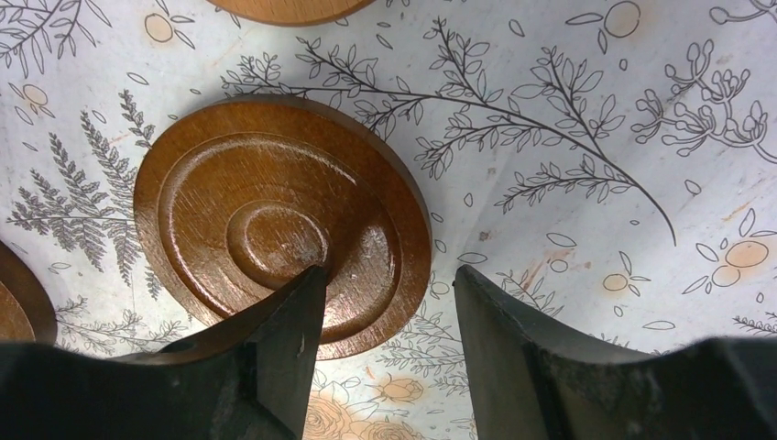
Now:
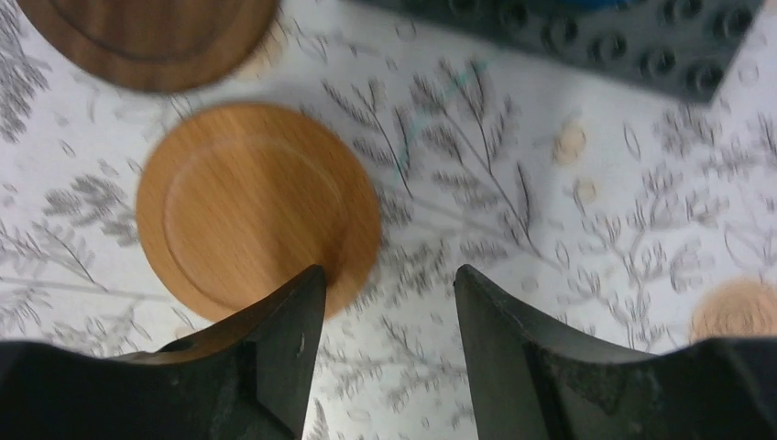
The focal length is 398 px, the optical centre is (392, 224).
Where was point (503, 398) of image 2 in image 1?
on the gripper
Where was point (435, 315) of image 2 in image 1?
[516, 23]
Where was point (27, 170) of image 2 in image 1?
out of view
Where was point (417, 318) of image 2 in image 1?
[488, 25]
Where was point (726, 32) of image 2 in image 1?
out of view
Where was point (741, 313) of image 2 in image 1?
out of view
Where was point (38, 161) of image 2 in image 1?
out of view
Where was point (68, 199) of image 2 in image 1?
out of view
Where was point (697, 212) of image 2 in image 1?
out of view
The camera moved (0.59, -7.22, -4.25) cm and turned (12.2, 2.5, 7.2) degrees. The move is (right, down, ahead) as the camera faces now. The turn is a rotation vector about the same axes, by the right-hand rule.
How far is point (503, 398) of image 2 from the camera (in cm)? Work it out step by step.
Same point in image 1: it moves with the camera, so can't triangulate
Depth ≈ 8.7 cm
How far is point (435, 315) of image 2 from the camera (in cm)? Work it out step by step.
Same point in image 1: (516, 23)
Lens distortion: small
With the camera's turn undone = (516, 23) rotated by (-12.2, -2.5, -7.2) degrees = (469, 110)
Shift in y = 110 − 315 = -205 px
Pixels from centre = 110 − 224 = -114 px
Depth = (focal length × move down − pixels from centre × move ahead) ÷ shift = (398 × (-7.22) − (-114) × (-4.25)) ÷ (-205) = (-2873.56 − 484.5) ÷ (-205) = -3358.06 ÷ (-205) = 16.4 cm
